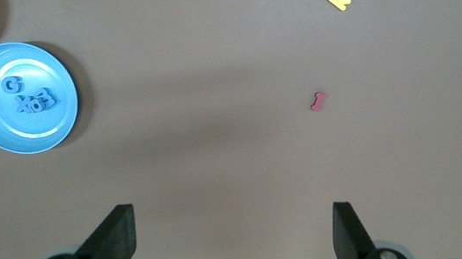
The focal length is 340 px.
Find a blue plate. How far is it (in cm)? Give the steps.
Location: (27, 103)
Endpoints: (27, 44), (27, 153)
Span in the image = 153 - 44 = 109 px
True span ≈ 19.6 cm
Distance = focal length · true span / span in the image = 340 · 19.6 / 109 = 61.1 cm
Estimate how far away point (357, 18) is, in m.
0.574
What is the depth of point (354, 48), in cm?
58.3
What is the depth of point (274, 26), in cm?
57.8
